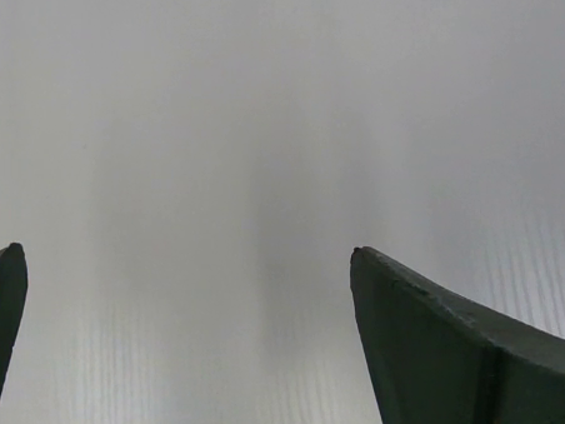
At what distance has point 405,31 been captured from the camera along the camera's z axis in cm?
29.5

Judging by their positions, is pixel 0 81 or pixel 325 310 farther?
pixel 0 81

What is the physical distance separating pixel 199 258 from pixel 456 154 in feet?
0.47

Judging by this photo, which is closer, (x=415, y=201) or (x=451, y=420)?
(x=451, y=420)

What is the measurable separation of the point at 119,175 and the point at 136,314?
0.08m

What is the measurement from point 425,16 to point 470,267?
0.431 feet

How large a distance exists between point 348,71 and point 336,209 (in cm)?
7.6

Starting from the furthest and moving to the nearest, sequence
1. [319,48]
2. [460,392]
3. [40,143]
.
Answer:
[40,143]
[319,48]
[460,392]

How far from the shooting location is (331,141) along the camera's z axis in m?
0.29

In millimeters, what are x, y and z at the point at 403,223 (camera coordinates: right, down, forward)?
(58, 5, 280)

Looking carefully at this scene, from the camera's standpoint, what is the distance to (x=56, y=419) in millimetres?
303

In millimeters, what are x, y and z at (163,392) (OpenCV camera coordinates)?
(-65, 98, 292)

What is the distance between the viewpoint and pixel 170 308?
11.76 inches

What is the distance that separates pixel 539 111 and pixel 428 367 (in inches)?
8.15

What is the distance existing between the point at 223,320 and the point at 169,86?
142 millimetres

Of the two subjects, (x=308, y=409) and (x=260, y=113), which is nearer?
(x=308, y=409)

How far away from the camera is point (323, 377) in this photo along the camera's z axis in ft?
0.91

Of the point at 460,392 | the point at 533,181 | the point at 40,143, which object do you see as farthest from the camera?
the point at 40,143

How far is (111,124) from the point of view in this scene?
1.067 feet

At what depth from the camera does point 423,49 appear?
0.955 feet

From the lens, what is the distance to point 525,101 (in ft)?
0.91

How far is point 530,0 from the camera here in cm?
28.4

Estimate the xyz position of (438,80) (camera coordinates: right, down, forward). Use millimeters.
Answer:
(78, -67, 287)
